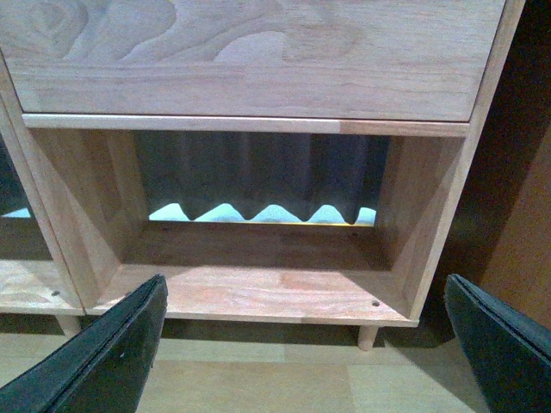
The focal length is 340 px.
Pixel <97, 55> and pixel <112, 384> differ in depth, and the closer of them is pixel <112, 384>.
Between pixel <401, 396> and the darker wooden panel located at <525, 216>, the object deeper in the scene is pixel <401, 396>.
The depth of pixel <238, 42> is 14.4 in.
Measured from the camera, the closer of pixel <322, 36> and pixel <499, 230> is pixel <322, 36>.
The distance between the lens and pixel <83, 311> is 22.9 in.
